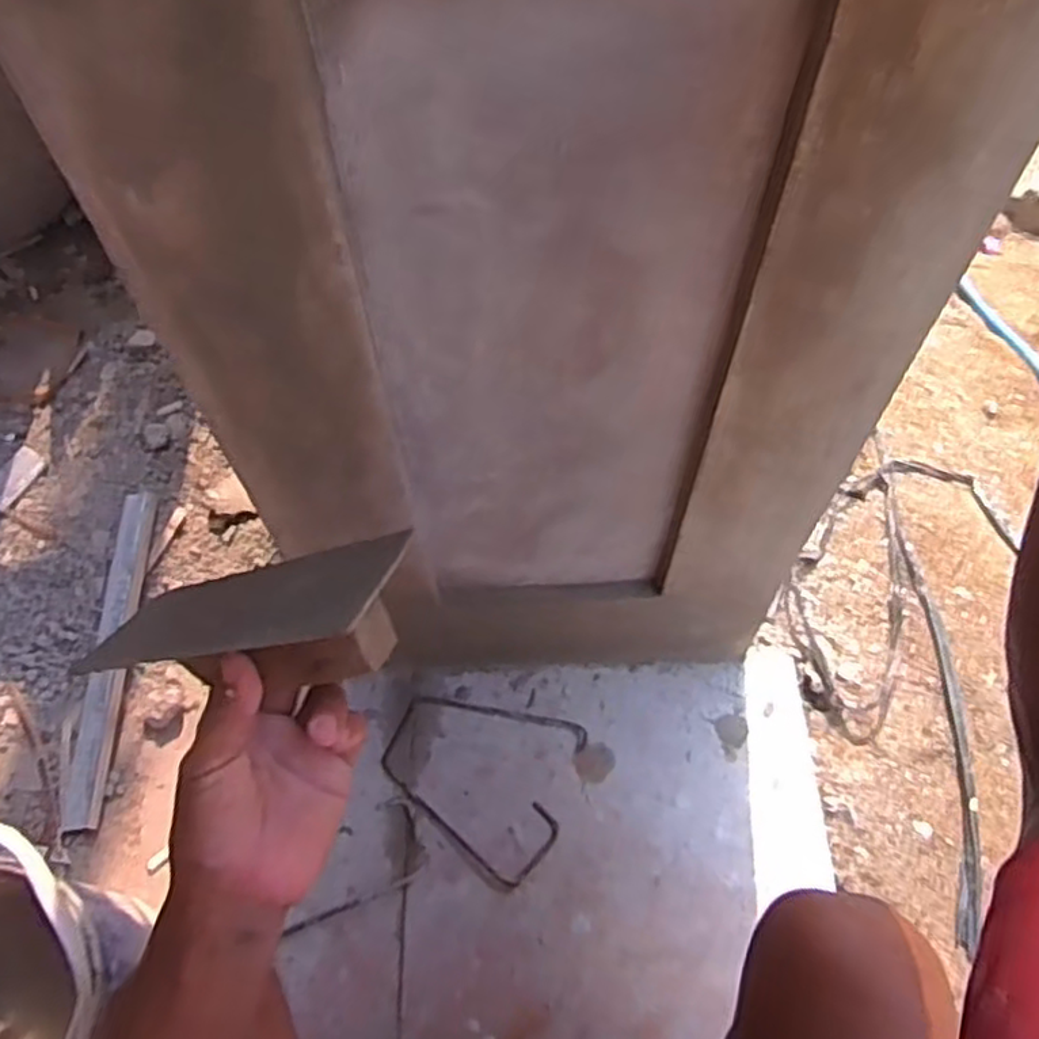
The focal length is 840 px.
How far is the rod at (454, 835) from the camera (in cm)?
81.0
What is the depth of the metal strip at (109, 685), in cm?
84.1
